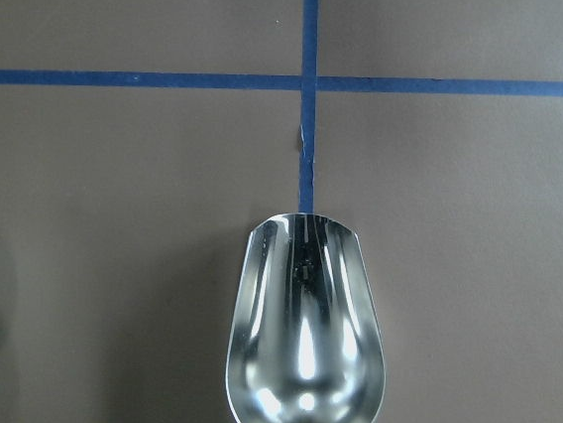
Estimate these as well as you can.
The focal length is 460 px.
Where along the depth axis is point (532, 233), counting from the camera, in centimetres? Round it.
32cm

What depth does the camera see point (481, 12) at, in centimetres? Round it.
32cm

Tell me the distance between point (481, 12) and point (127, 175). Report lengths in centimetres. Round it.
27cm

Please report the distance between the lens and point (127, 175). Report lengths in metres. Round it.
0.32m

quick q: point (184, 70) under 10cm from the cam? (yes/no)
no

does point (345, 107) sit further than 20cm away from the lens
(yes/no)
yes

